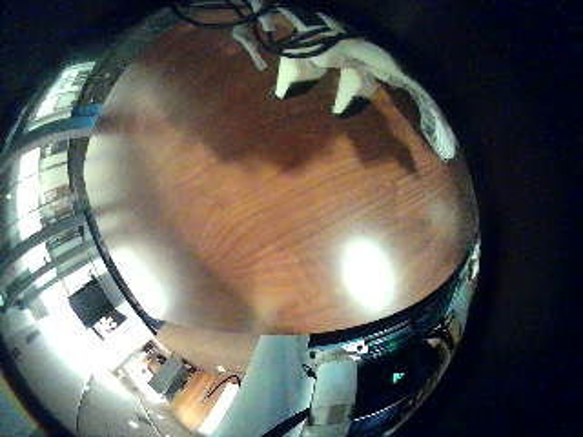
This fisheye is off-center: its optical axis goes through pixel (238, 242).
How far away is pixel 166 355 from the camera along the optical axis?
4.868 m

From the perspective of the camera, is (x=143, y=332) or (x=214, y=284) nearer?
(x=214, y=284)

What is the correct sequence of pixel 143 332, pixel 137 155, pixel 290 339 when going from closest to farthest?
pixel 137 155
pixel 290 339
pixel 143 332

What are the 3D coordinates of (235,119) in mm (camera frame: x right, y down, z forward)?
(-1, -101, 87)

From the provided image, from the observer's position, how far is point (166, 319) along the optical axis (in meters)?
0.317

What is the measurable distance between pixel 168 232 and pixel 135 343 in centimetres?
795.5

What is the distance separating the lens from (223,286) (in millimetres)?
165

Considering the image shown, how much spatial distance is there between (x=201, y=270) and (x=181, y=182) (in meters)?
0.107

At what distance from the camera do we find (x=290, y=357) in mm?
664

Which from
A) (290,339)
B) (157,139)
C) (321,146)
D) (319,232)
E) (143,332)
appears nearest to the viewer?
(321,146)

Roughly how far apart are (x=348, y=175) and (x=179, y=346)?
183.77 inches

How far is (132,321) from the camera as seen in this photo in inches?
178.38

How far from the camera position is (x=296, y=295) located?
0.129 m

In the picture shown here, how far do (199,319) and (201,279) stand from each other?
111 millimetres

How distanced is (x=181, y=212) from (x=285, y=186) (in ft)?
0.367

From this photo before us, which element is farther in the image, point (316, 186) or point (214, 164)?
point (214, 164)

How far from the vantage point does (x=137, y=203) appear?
176 millimetres

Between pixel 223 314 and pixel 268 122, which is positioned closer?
pixel 268 122

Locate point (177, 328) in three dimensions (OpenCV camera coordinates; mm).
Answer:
(-1265, 1839, 2448)

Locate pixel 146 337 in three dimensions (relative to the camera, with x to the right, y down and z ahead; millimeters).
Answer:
(-4445, 4701, 4998)

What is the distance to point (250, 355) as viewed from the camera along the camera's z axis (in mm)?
1762

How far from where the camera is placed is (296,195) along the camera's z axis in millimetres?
95

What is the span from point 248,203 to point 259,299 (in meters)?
0.108
